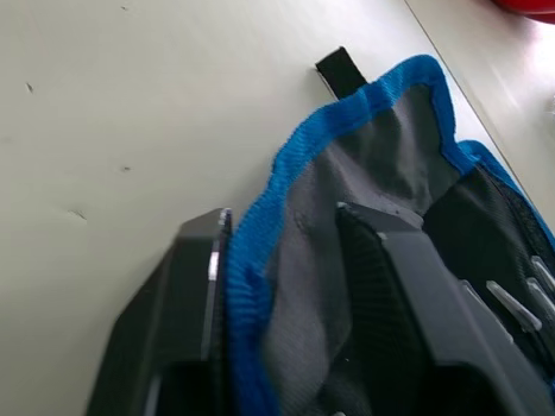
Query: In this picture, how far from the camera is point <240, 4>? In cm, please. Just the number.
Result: 18.8
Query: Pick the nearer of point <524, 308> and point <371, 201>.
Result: point <371, 201>
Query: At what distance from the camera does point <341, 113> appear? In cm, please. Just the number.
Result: 14.7
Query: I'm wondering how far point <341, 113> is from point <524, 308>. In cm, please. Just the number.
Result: 10.3
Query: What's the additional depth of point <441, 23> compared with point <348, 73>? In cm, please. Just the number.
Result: 14.3
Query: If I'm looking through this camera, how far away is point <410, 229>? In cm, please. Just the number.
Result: 7.8
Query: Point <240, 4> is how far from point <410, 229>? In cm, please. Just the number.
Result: 14.5
